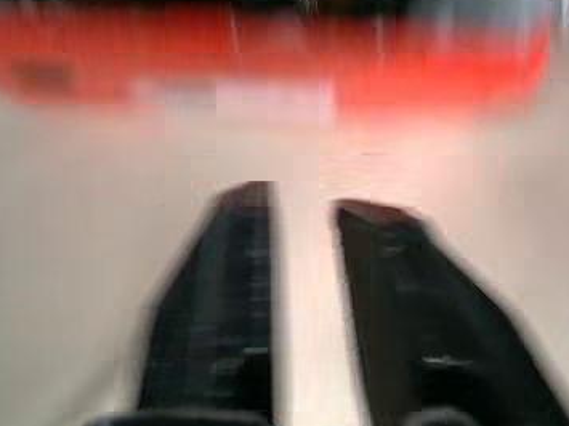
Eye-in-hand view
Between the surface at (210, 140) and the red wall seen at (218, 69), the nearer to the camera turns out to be the red wall seen at (218, 69).
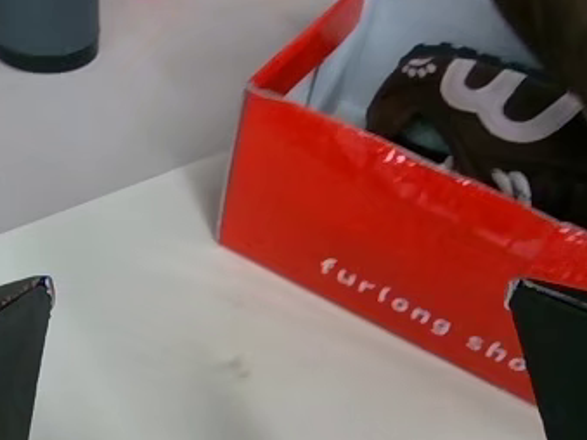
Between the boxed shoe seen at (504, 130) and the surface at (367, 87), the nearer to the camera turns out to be the boxed shoe seen at (504, 130).
